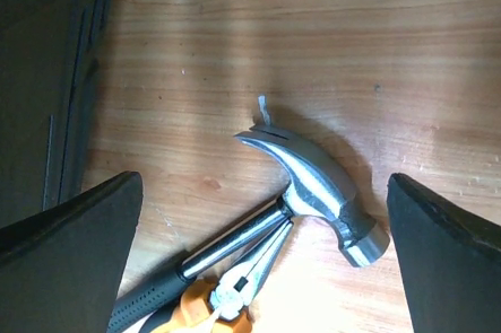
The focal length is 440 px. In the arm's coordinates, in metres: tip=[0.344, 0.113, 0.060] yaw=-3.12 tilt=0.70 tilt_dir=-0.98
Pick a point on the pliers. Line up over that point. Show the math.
Pliers: pixel (229, 296)
Going straight down, the gripper lands at: (295, 157)
Gap right in the image ≈ -0.036 m
Gap up in the image ≈ -0.079 m
Image right, in the arm's axes = (cos(yaw), sin(yaw)) = (cos(-3.12), sin(-3.12)) = (-1.000, -0.022)
Image up, in the arm's axes = (-sin(yaw), cos(yaw)) = (0.022, -1.000)
Move = gap right × image right + gap up × image up = -0.036 × (-1.000, -0.022) + (-0.079) × (0.022, -1.000) = (0.034, 0.080) m
Goal = tip + move = (0.344, 0.113) + (0.034, 0.080) = (0.378, 0.193) m
Distance to move = √(0.034² + 0.080²) = 0.087 m
Lined up to begin with (within 0.02 m)? 0.087 ≥ 0.02, so no
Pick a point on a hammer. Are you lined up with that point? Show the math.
Hammer: pixel (321, 191)
Going straight down, the gripper lands at: (295, 157)
Gap right in the image ≈ 0.012 m
Gap up in the image ≈ -0.012 m
Image right, in the arm's axes = (cos(yaw), sin(yaw)) = (cos(-3.12), sin(-3.12)) = (-1.000, -0.022)
Image up, in the arm's axes = (-sin(yaw), cos(yaw)) = (0.022, -1.000)
Move = gap right × image right + gap up × image up = 0.012 × (-1.000, -0.022) + (-0.012) × (0.022, -1.000) = (-0.012, 0.012) m
Goal = tip + move = (0.344, 0.113) + (-0.012, 0.012) = (0.332, 0.125) m
Distance to move = √((-0.012)² + 0.012²) = 0.017 m
Lined up (within 0.02 m)? 0.017 < 0.02, so yes
